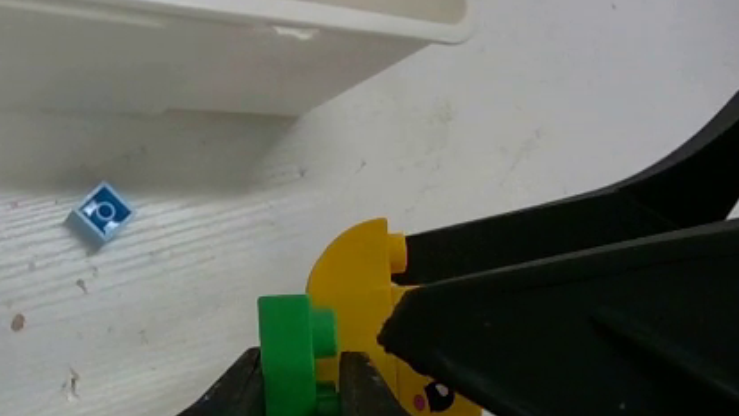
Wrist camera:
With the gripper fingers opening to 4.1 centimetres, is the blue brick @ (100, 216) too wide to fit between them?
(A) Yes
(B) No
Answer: (B)
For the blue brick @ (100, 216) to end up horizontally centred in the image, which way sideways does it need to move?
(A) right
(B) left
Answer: (A)
